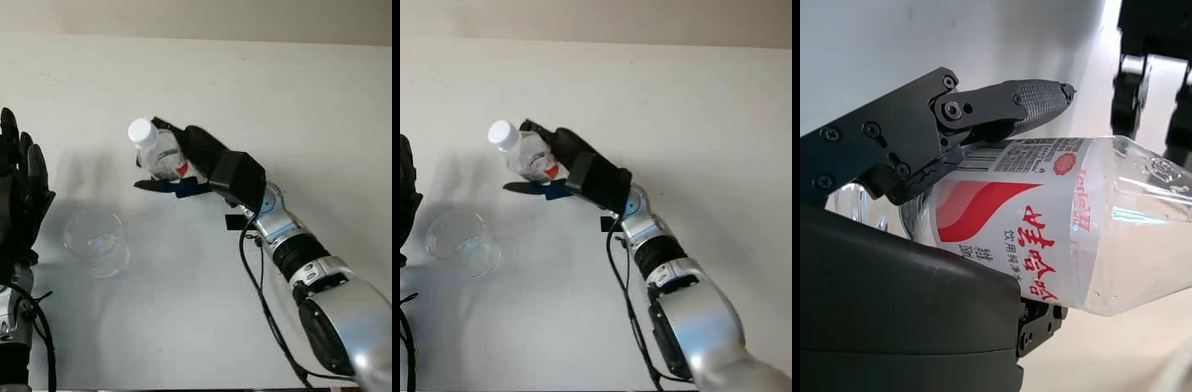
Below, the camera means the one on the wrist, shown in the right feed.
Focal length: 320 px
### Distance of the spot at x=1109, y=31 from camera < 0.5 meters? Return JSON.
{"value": true}

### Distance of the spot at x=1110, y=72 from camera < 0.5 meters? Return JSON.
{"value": true}

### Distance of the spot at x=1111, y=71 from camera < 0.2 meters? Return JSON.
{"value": false}

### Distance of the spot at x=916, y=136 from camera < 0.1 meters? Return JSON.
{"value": true}

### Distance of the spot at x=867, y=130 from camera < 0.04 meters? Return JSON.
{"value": false}

